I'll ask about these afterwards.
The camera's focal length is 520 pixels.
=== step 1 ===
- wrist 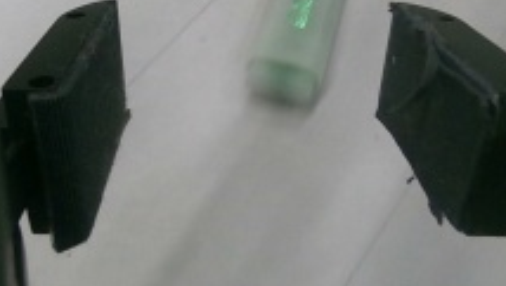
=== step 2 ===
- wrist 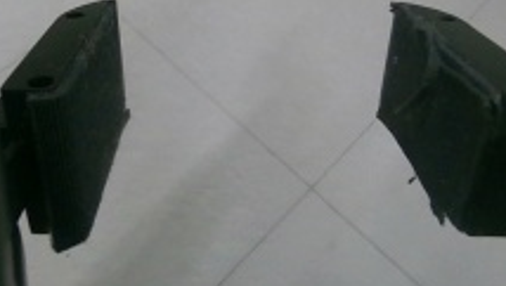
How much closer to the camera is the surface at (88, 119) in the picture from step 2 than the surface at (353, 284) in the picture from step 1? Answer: 6.5 centimetres
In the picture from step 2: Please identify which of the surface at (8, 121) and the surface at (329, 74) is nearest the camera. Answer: the surface at (8, 121)
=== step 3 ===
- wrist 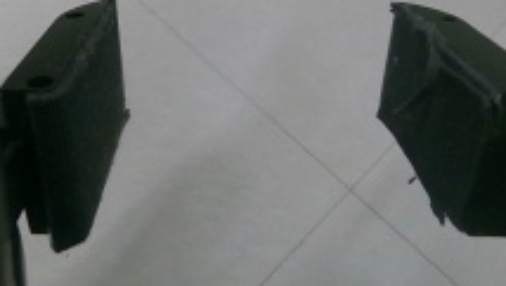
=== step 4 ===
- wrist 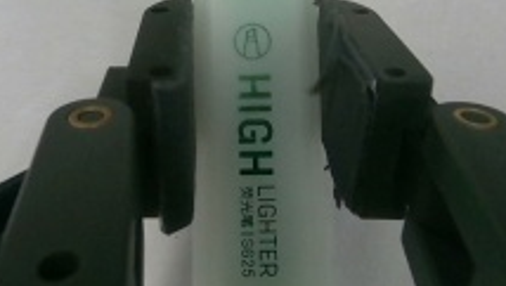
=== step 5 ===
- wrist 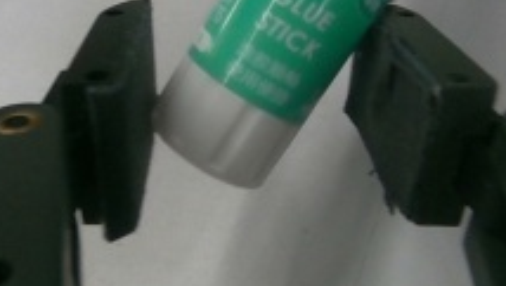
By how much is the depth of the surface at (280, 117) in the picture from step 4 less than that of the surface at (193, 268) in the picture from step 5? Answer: 5.5 centimetres
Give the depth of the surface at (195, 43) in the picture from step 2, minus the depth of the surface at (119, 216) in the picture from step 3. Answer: 2.9 centimetres
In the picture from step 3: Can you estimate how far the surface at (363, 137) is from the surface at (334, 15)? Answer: 4.2 centimetres
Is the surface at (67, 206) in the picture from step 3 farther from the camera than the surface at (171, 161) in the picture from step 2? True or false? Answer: false
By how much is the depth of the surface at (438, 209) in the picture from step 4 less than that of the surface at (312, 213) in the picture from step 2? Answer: 6.5 centimetres
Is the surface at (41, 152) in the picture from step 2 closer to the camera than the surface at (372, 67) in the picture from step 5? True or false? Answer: true
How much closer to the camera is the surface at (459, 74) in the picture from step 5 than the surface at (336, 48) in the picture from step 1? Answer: 10.0 centimetres
